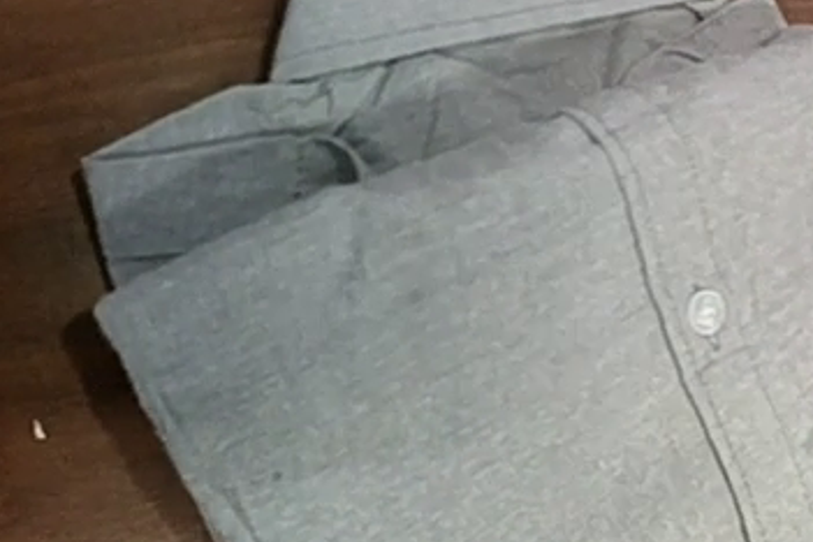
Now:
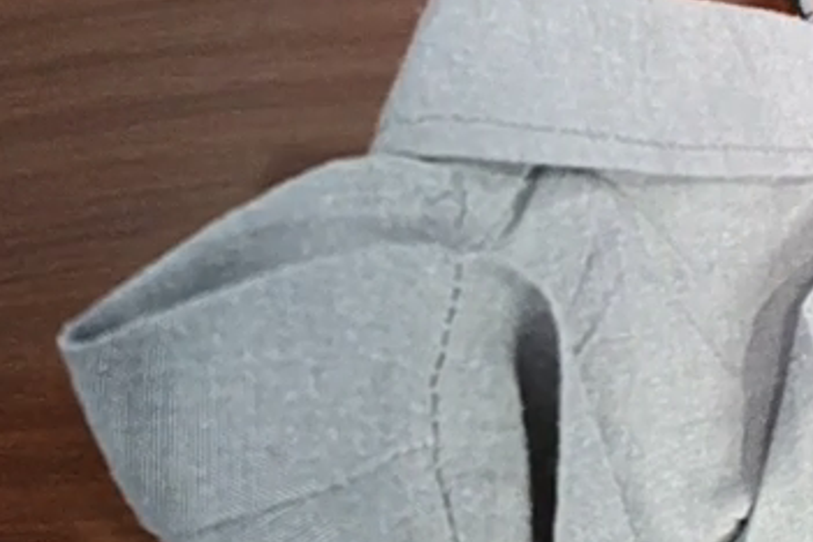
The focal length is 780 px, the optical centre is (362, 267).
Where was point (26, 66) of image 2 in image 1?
out of view
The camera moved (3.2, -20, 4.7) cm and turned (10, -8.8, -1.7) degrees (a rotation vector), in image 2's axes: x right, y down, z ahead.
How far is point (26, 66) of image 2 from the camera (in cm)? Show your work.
Match in image 1: out of view, so can't triangulate
Depth by eye ≈ 21.5 cm
